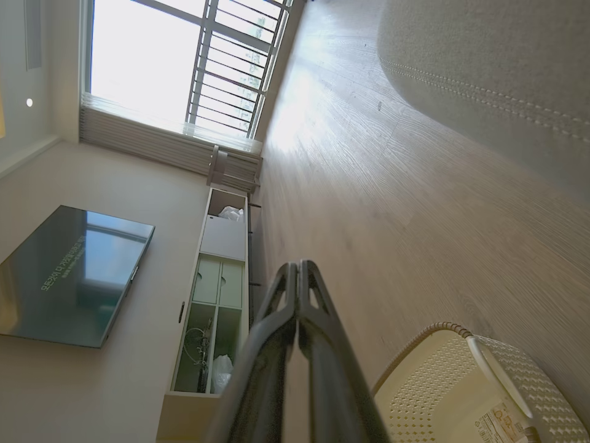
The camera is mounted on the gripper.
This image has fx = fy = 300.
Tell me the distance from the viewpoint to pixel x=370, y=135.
about 1.105 m
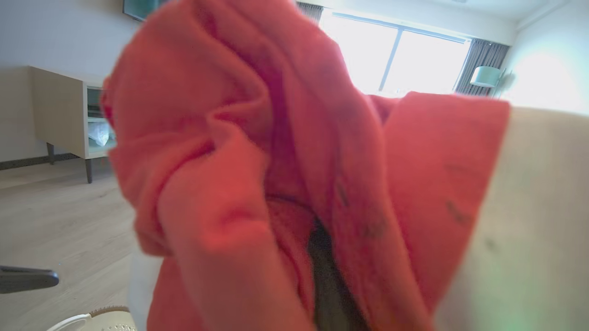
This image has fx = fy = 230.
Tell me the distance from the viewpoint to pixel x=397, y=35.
about 3.137 m
